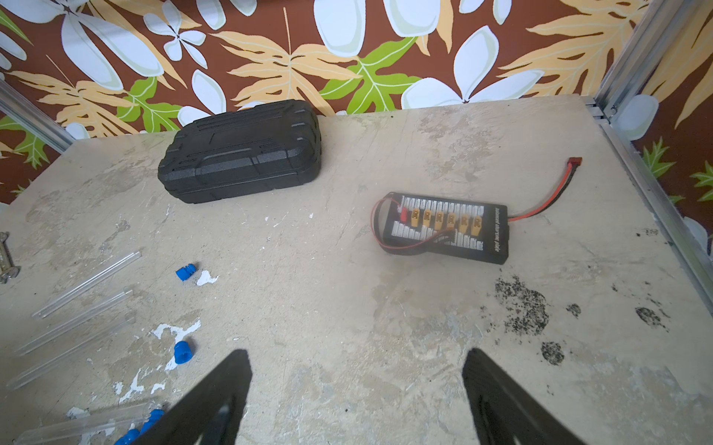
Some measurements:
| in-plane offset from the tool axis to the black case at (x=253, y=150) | Left by 15.1cm; up by 1.2cm |
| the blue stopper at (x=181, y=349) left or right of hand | Left |
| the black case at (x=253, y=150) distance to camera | 36.4cm |
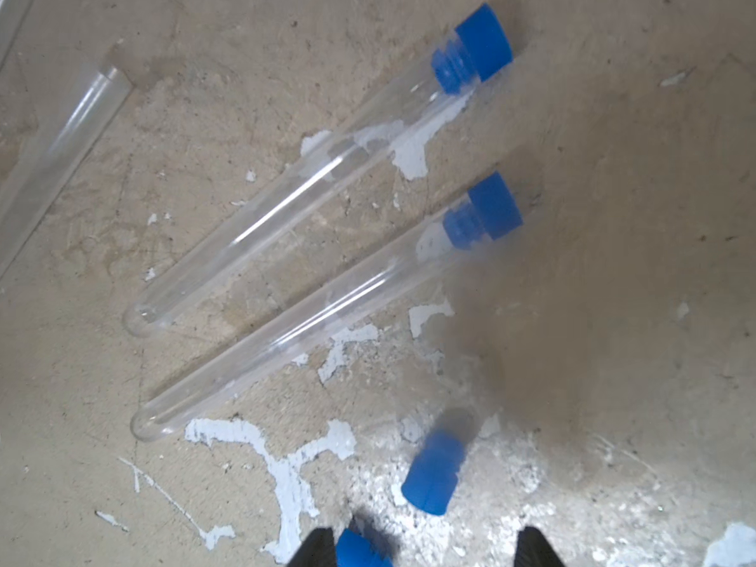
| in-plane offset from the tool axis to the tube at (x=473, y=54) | Right by 1.3cm; up by 9.4cm |
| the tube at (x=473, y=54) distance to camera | 11.7cm |
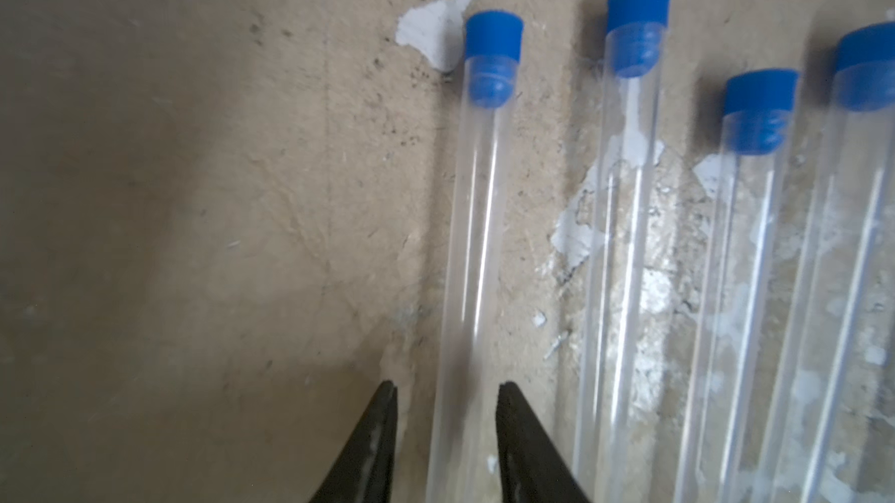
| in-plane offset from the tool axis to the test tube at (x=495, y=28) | Right by 1.2cm; up by 8.8cm |
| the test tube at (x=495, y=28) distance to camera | 9.0cm |
